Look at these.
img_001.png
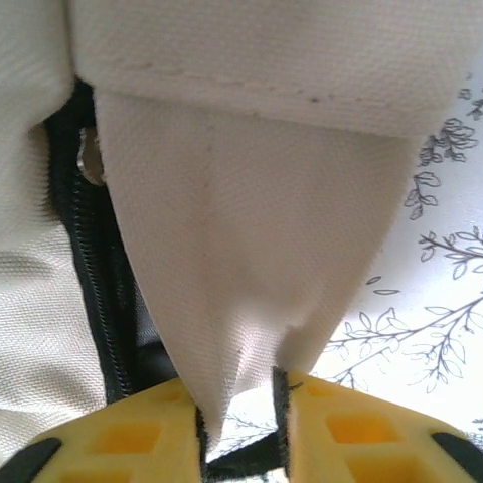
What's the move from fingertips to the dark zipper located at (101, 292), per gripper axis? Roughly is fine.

left 3 centimeters, up 3 centimeters, forward 0 centimeters

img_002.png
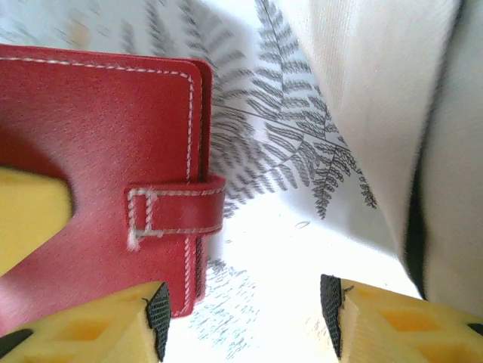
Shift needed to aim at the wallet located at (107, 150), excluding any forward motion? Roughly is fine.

left 5 centimeters, up 4 centimeters

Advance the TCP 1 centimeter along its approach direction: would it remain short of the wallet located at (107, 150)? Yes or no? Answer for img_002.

yes

